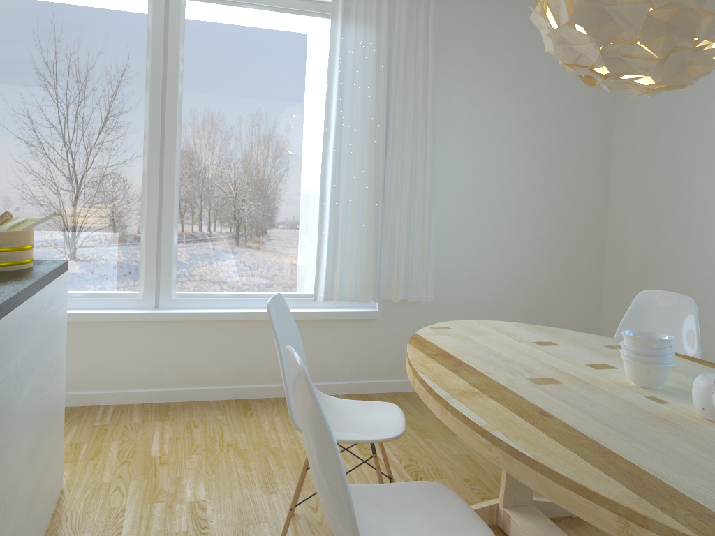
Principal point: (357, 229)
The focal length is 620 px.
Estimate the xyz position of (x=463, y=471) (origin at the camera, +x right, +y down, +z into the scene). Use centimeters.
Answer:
(50, 114, 291)

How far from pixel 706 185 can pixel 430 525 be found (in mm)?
2964

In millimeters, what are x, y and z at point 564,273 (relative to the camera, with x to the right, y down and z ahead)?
(1465, 313, 4372)

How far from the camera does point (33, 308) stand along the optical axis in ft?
6.30

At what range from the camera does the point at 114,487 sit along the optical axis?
2.59 m

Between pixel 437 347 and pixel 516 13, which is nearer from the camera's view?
pixel 437 347

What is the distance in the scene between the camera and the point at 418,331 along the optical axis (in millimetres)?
2517

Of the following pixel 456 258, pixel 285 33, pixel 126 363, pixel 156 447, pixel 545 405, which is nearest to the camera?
pixel 545 405

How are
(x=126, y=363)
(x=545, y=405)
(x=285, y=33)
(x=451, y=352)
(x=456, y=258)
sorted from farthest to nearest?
(x=456, y=258) → (x=285, y=33) → (x=126, y=363) → (x=451, y=352) → (x=545, y=405)

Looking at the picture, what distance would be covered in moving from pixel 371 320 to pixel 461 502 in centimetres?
237

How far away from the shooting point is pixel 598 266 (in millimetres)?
4446

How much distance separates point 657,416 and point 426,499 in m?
0.64

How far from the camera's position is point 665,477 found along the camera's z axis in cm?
124

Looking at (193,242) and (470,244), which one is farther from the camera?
(470,244)

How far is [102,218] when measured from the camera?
141 inches

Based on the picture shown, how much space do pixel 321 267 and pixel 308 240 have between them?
0.23 meters

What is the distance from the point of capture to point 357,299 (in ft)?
12.5

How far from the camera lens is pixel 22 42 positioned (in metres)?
3.42

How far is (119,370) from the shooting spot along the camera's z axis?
3.57 m

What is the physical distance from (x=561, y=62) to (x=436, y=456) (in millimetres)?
2054

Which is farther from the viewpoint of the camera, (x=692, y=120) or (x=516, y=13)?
(x=516, y=13)

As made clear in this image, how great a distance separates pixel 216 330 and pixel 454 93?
2136 mm

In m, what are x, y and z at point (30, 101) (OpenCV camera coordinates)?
(-1.82, -0.71, 3.44)
